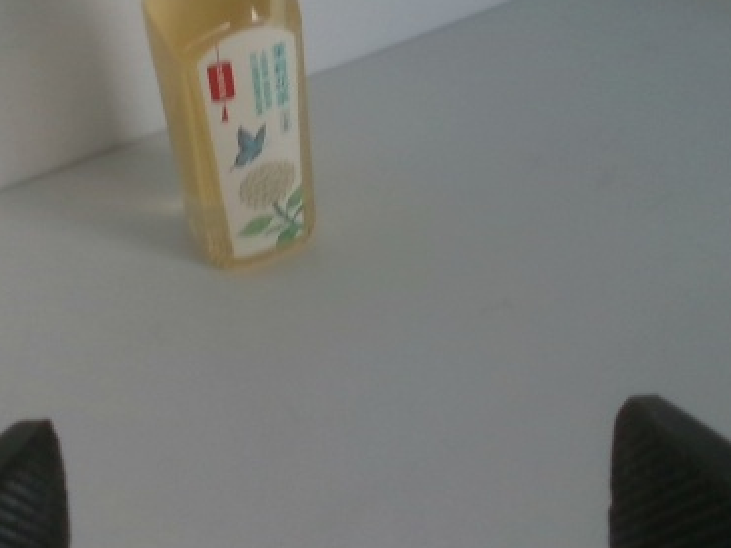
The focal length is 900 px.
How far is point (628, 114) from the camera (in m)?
0.526
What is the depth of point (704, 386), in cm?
38.1
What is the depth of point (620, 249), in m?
0.444
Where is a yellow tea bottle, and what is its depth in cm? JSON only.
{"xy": [221, 4], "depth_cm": 35.5}
